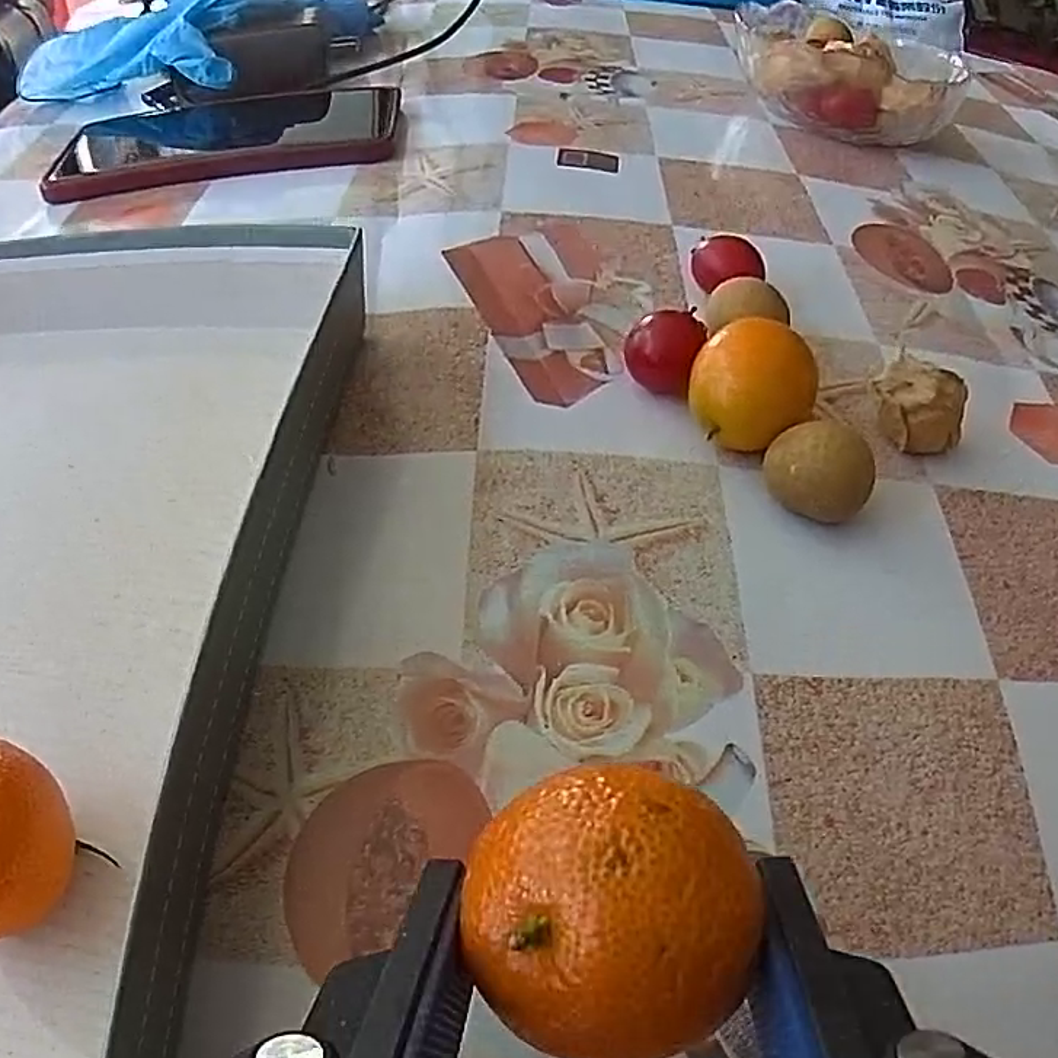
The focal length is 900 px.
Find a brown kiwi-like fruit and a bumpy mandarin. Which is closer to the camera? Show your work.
Brown kiwi-like fruit: at (818, 470), depth ≈ 20.9 cm
Bumpy mandarin: at (610, 914), depth ≈ 9.5 cm
Compare the depths: 9.5 < 20.9
Closer to the camera: bumpy mandarin
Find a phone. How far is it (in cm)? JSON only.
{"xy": [221, 143], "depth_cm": 31.3}
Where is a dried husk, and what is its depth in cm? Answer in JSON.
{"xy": [923, 405], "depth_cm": 22.8}
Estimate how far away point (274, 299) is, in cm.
23.8
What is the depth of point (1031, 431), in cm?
26.2
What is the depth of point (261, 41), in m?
0.33
